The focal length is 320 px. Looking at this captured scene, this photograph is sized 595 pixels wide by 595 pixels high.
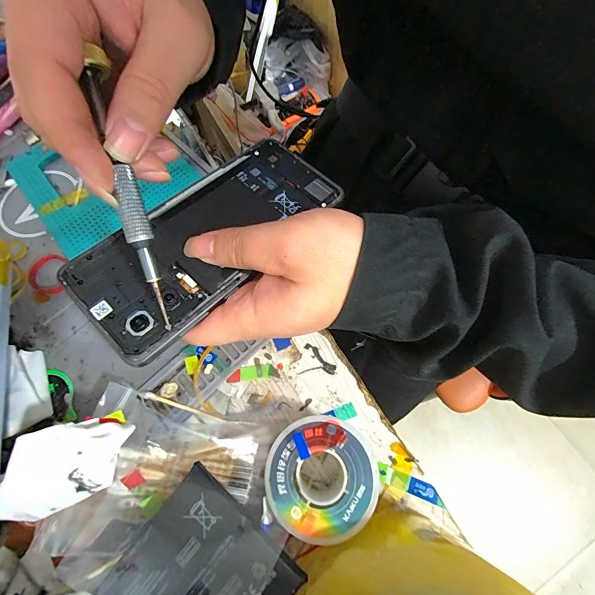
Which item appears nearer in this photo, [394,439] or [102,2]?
[102,2]

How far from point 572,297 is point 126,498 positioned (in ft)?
0.780

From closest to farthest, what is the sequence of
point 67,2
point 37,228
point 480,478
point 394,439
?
point 67,2 → point 394,439 → point 37,228 → point 480,478

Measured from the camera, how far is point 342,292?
15.2 cm

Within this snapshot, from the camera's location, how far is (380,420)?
0.191m

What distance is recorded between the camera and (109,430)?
14.7 centimetres

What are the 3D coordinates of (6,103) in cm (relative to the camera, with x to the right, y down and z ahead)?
(-24.7, -16.5, 27.4)

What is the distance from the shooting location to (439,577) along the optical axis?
5.06 inches

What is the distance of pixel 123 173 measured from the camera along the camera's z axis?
0.470 ft

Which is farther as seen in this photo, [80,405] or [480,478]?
[480,478]

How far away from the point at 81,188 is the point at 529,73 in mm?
346

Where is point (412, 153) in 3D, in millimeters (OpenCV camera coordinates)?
(95, -119, 266)

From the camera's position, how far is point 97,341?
0.208m

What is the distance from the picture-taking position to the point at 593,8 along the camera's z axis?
0.660 ft

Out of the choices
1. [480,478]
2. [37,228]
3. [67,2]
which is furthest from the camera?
[480,478]

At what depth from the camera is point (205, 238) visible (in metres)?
0.177

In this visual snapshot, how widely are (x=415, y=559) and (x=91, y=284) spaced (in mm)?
199

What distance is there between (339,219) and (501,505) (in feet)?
3.257

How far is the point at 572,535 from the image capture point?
0.786m

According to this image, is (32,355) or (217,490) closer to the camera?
(217,490)

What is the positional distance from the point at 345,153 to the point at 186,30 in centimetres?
22.5

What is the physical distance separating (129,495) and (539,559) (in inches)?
40.89

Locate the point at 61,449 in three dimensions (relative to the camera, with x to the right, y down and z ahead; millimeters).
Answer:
(-102, 66, 140)
